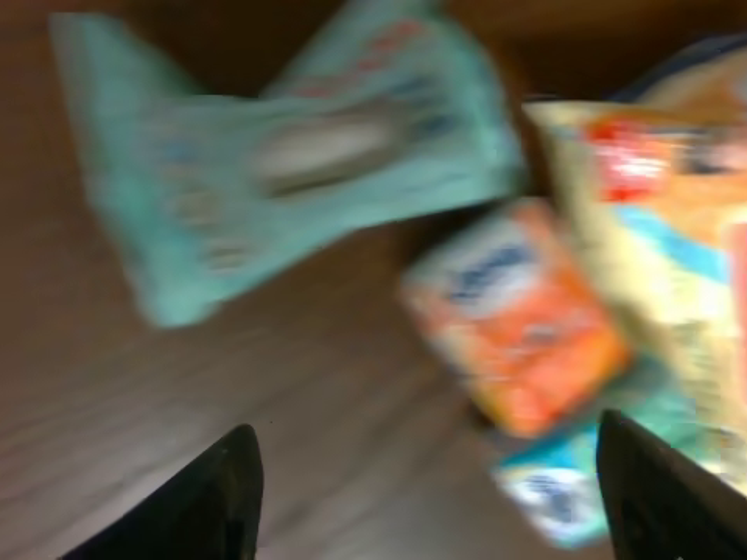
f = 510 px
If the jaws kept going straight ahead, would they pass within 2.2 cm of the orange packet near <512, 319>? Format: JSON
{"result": false}
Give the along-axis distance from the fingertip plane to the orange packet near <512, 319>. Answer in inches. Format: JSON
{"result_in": 3.3}
